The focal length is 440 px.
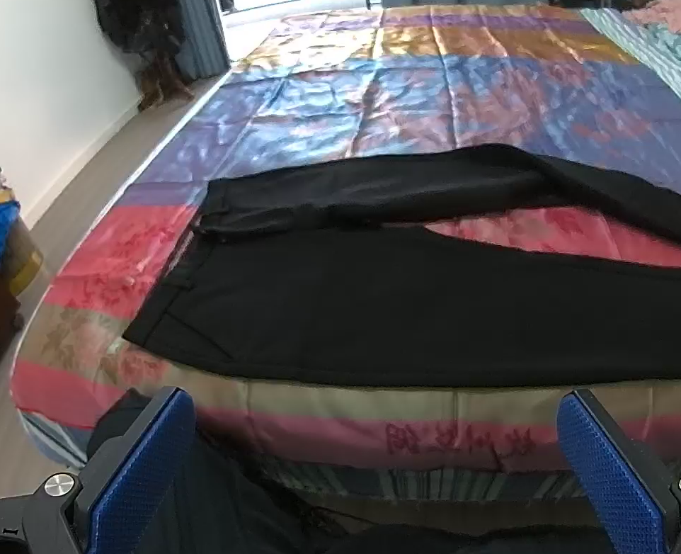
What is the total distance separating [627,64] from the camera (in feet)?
3.35

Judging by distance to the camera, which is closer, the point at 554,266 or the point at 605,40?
the point at 554,266

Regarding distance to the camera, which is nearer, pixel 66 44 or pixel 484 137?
pixel 484 137

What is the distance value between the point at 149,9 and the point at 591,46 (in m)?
2.50

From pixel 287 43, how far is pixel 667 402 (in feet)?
5.20

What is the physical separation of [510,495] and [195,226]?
61.6cm

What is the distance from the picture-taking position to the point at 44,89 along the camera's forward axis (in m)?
1.88

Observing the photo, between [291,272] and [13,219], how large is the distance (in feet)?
4.89

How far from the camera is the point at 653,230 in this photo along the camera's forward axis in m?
0.52

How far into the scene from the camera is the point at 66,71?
2024 millimetres

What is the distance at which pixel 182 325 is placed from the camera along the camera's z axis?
0.53 metres

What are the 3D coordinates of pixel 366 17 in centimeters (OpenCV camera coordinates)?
(9.2, -108.7, 160.5)

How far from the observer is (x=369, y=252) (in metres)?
0.56

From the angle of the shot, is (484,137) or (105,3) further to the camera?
(105,3)

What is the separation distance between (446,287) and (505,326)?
0.282 ft

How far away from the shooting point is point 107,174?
2.10 meters

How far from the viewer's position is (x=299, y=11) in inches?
123.59

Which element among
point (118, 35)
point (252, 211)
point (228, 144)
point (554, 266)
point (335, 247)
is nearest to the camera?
point (554, 266)

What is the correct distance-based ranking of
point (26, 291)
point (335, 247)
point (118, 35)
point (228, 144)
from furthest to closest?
1. point (118, 35)
2. point (26, 291)
3. point (228, 144)
4. point (335, 247)

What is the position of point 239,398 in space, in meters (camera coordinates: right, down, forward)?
(-0.112, 0.133, 0.461)

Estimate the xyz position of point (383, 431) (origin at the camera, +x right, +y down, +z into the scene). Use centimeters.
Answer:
(4.2, 15.9, 42.8)

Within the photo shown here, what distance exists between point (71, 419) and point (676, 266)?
2.850 feet

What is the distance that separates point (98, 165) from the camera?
222.6 cm
